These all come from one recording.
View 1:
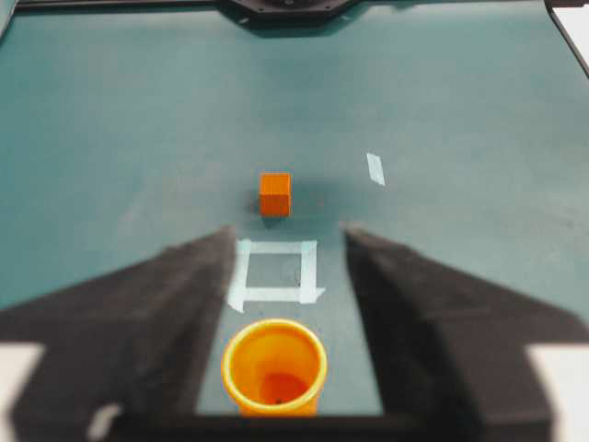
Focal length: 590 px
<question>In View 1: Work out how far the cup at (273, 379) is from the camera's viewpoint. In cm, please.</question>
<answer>37.8 centimetres.</answer>
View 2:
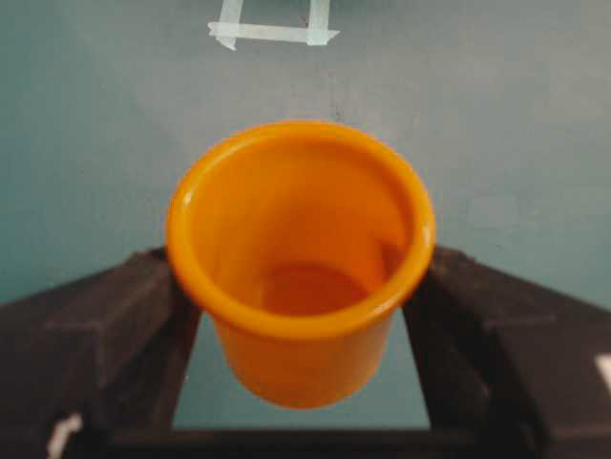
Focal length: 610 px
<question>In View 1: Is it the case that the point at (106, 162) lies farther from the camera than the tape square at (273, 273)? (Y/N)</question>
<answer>Y.</answer>
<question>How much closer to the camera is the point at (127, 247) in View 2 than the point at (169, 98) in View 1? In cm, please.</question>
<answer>33.0 centimetres.</answer>
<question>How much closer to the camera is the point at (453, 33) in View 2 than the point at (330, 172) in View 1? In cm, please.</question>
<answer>16.2 centimetres.</answer>
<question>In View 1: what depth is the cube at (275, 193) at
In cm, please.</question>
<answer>47.4 centimetres.</answer>
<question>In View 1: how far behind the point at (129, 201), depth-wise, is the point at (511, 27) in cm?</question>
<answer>19.8 centimetres.</answer>
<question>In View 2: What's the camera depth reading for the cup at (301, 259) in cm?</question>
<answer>16.5 centimetres.</answer>
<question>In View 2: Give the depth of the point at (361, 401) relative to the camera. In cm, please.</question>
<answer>25.8 centimetres.</answer>
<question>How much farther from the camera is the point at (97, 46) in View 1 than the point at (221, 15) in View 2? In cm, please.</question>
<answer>34.2 centimetres.</answer>
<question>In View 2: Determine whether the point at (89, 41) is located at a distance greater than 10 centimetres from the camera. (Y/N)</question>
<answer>Y.</answer>
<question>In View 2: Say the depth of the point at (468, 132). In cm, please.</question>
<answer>32.8 centimetres.</answer>
